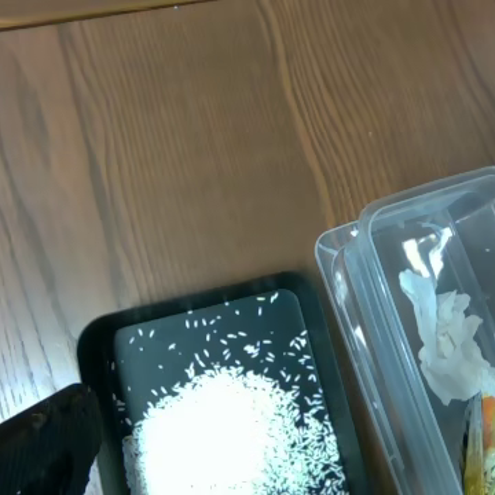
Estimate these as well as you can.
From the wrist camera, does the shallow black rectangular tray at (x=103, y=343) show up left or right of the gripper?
left
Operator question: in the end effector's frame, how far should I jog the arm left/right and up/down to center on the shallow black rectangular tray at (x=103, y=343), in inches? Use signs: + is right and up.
[-6.2, -6.2]
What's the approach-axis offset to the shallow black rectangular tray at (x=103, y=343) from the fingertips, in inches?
8.7
